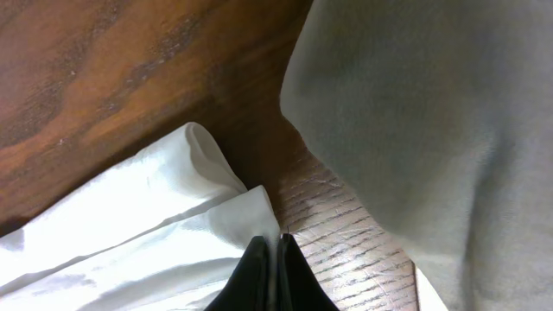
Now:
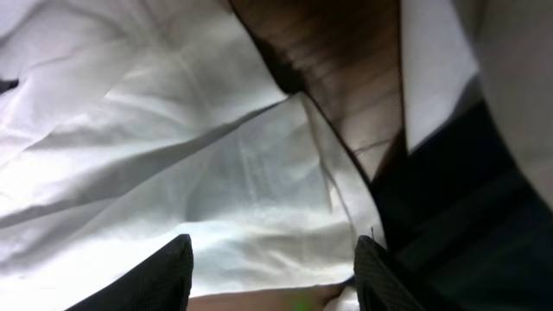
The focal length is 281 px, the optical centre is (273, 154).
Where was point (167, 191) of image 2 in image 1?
out of view
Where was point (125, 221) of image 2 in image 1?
out of view
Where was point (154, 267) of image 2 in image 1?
on the gripper
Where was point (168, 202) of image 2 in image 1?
out of view
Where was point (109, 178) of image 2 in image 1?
out of view
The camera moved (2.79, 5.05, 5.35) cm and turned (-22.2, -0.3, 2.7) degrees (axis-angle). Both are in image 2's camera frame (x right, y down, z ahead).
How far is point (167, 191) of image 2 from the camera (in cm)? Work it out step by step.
In image 1: out of view, so can't triangulate
Depth by eye ≈ 11.4 cm
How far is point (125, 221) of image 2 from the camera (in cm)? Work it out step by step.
In image 1: out of view, so can't triangulate
Depth by eye ≈ 11.9 cm
